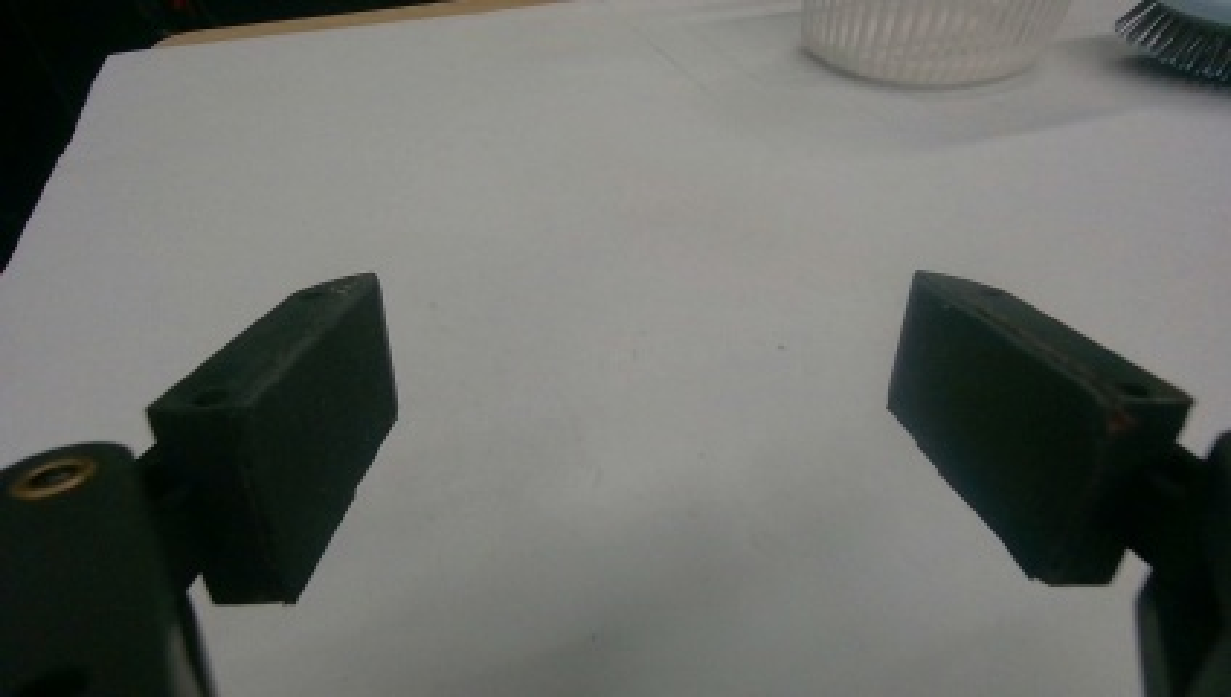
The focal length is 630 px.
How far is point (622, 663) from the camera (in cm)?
11.8
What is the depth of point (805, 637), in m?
0.122
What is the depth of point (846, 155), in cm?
26.0
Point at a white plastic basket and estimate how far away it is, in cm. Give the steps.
Location: (907, 42)
Endpoints: (805, 43), (1046, 43)
Span in the image = 1046 - 805 = 241 px
Real span: about 11.3 cm
Distance = focal length * real span / span in the image = 630 * 11.3 / 241 = 29.5 cm
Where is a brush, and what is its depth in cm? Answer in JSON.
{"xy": [1177, 36], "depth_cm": 30.1}
